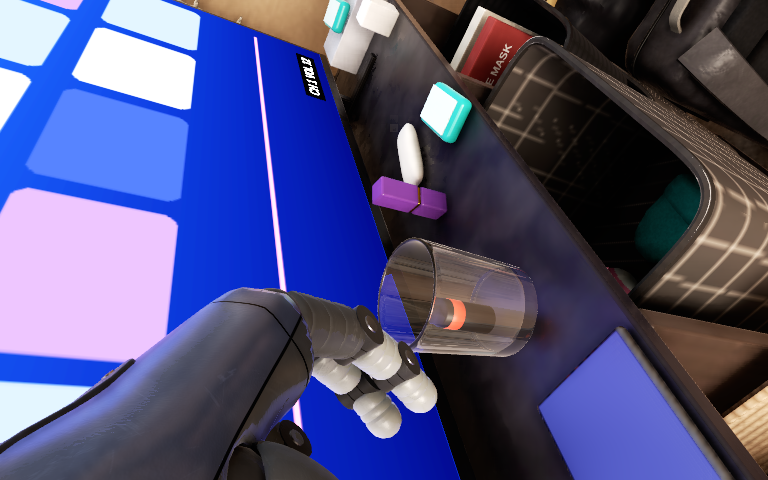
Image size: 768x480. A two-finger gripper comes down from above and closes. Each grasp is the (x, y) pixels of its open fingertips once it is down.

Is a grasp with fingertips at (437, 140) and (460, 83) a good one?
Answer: Yes

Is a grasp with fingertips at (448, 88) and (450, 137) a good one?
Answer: No

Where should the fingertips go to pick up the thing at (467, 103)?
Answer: [[436, 142], [463, 82]]

